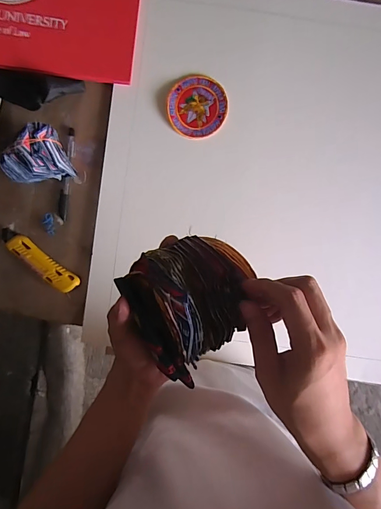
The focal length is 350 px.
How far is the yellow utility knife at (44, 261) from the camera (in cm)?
55.1
